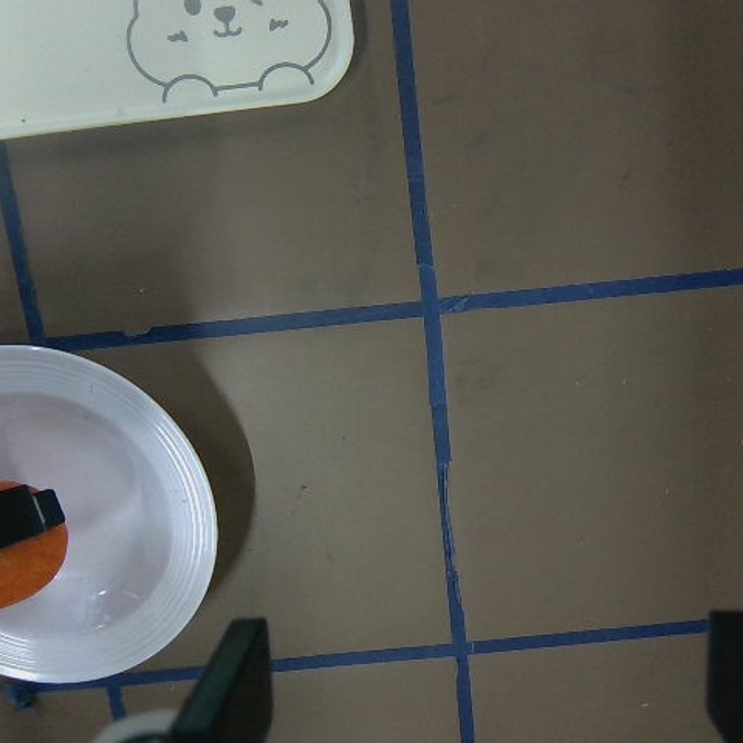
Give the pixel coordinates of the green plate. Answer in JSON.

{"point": null}

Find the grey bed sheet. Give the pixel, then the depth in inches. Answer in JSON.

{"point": null, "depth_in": null}

Please estimate the fingertips' distance from the plate. Measure in inches. Answer in JSON.

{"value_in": 13.7}

